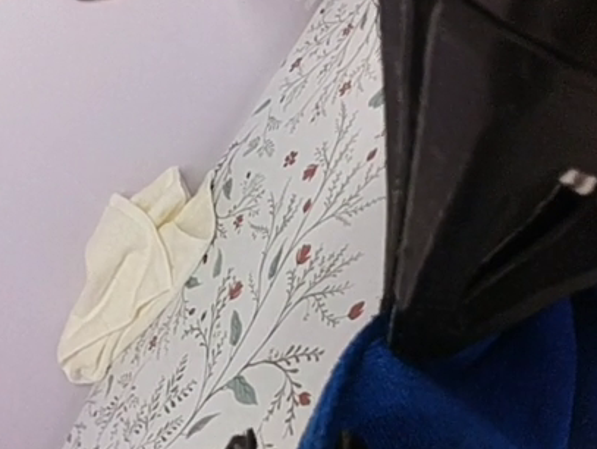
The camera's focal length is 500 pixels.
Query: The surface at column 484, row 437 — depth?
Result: 0.114 m.
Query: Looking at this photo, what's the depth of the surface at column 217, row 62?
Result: 0.528 m.
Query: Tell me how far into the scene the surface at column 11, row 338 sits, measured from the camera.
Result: 0.483 m.
